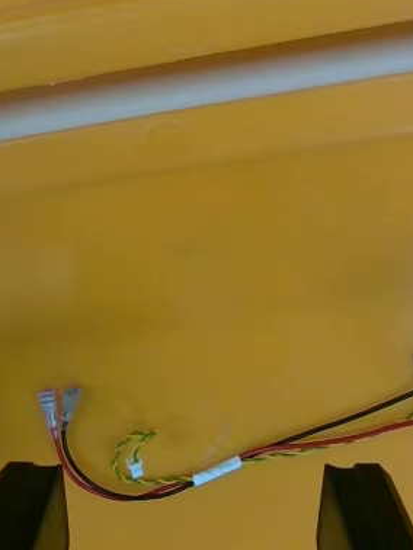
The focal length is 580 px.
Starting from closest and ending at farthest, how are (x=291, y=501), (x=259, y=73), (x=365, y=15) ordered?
(x=365, y=15)
(x=259, y=73)
(x=291, y=501)

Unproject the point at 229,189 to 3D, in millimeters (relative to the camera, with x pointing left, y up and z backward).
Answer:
(-8, 31, -207)

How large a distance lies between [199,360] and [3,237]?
0.09 meters

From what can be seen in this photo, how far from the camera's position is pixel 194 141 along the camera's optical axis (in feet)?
0.44

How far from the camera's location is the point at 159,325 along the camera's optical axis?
233 millimetres

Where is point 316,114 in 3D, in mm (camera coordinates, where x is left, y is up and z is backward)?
(-26, 38, -132)

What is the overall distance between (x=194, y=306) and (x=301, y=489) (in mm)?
105

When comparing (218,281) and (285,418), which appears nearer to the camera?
(218,281)

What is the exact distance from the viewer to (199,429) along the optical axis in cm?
25.6

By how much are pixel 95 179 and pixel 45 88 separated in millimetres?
68

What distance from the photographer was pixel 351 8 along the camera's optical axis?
0.12 meters

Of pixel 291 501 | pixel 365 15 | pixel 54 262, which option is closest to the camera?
pixel 365 15

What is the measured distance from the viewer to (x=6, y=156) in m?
0.14

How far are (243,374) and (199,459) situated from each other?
0.158ft

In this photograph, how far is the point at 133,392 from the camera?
0.25m

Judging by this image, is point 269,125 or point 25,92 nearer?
point 269,125

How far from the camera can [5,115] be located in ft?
0.64

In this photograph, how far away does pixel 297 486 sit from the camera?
0.27 meters

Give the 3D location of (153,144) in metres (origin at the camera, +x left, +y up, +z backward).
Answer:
(0.013, 0.031, -0.135)

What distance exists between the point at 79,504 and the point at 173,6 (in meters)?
0.23

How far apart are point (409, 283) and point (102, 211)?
0.12 m

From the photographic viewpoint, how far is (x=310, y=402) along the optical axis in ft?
0.82

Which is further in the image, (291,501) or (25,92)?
(291,501)
